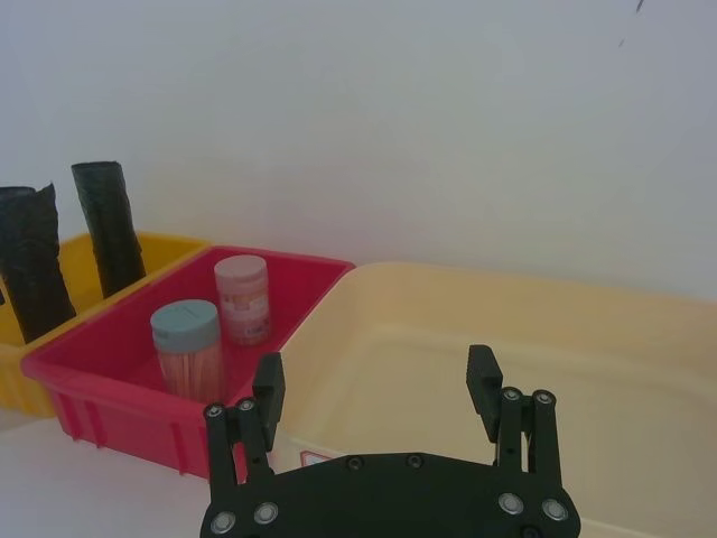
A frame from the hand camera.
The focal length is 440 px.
[INFO] estimated depth of point (530,179): 42.6 cm
[INFO] distance camera to point (155,89): 53.0 cm
[INFO] sensor-to-point (42,58) distance: 56.5 cm
[INFO] point (95,390) camera distance: 28.3 cm
[INFO] distance camera to point (329,54): 44.1 cm
[INFO] camera-to-point (63,137) distance: 60.8 cm
[INFO] point (59,174) camera depth: 63.8 cm
